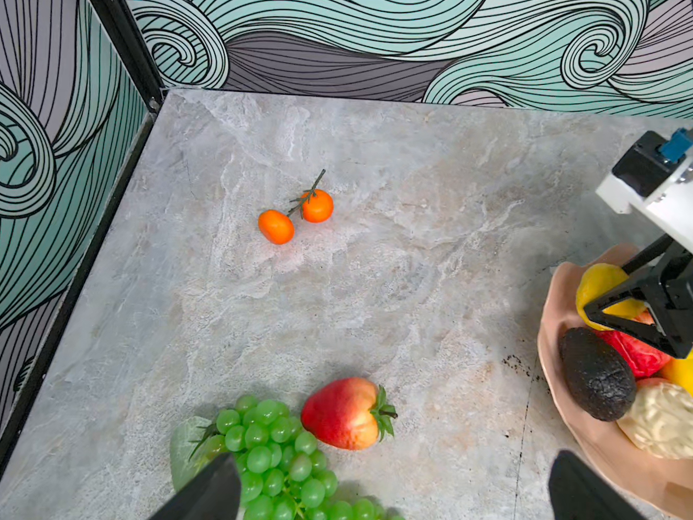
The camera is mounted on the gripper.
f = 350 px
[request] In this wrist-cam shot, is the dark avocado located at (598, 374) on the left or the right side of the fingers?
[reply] Right
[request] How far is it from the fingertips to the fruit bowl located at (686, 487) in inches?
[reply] Approximately 14.4 in
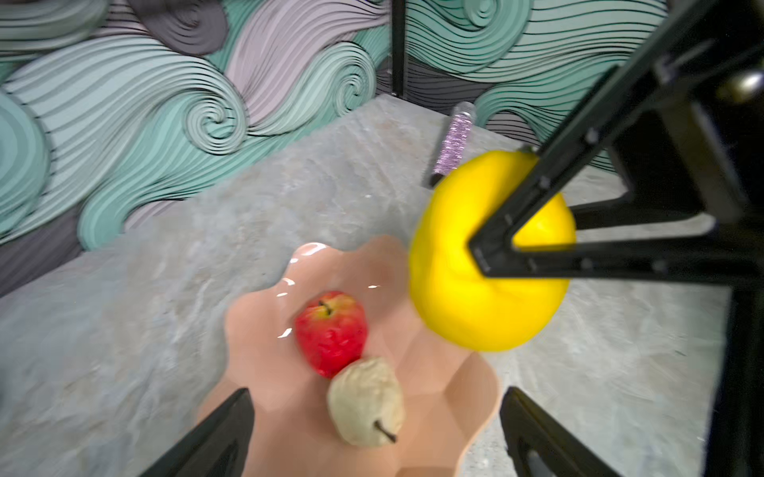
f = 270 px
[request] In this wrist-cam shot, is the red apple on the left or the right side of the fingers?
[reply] Left
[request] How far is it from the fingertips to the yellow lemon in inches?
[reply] Approximately 2.0 in
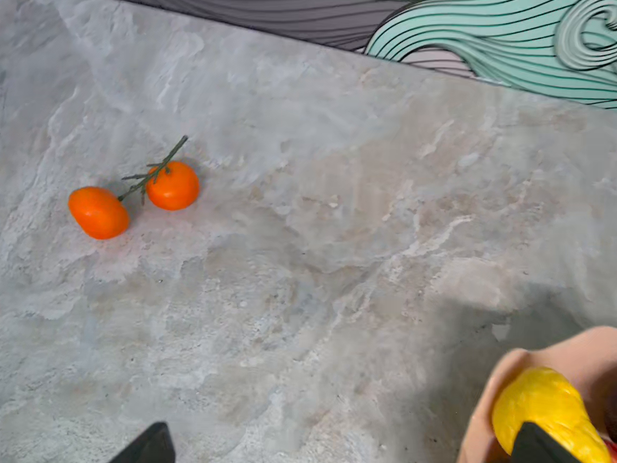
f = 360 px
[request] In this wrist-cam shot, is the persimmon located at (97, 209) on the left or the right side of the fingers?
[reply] Left
